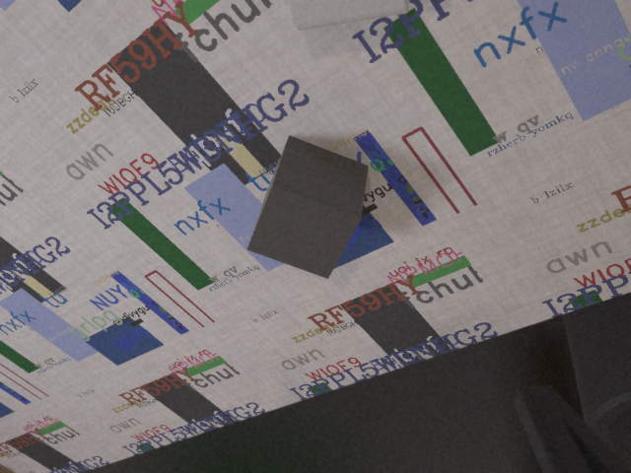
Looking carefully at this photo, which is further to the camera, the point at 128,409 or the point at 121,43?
the point at 128,409

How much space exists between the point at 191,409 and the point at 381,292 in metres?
0.20

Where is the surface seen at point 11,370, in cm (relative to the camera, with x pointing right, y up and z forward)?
(-23.5, -10.3, 48.0)

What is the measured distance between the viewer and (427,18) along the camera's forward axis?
0.843 ft

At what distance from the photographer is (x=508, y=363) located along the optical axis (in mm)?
1755

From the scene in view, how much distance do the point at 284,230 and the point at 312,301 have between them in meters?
0.10

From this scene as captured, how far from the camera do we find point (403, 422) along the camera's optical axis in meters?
2.02

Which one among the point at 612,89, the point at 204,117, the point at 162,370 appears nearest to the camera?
the point at 612,89

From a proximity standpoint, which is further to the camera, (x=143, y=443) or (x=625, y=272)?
(x=143, y=443)

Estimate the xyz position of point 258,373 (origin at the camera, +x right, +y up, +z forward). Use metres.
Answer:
(-0.040, -0.097, 0.437)

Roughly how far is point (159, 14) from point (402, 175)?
0.14 meters

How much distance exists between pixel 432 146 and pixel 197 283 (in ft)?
0.56

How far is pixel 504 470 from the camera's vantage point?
2.12m

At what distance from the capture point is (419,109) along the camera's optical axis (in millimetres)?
285

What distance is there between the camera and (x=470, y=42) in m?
0.26

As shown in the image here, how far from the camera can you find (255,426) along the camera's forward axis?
2.16 meters

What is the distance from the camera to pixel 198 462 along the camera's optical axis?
239.5cm
